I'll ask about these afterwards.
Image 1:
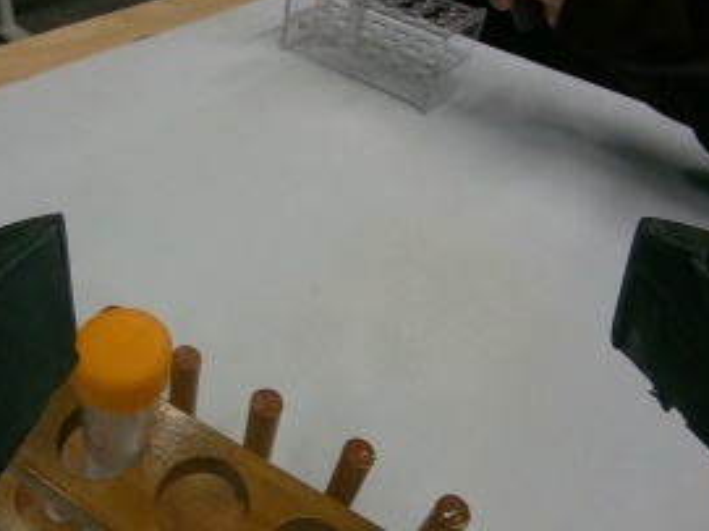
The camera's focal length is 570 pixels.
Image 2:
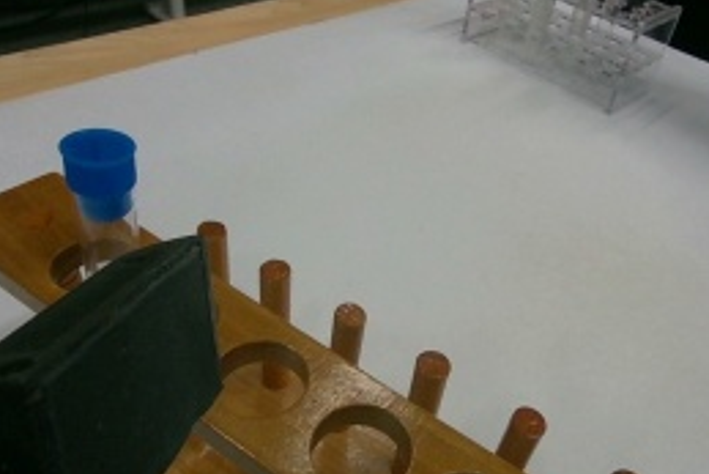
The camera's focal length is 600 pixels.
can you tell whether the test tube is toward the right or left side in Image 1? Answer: Left.
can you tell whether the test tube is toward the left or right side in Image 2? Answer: Right.
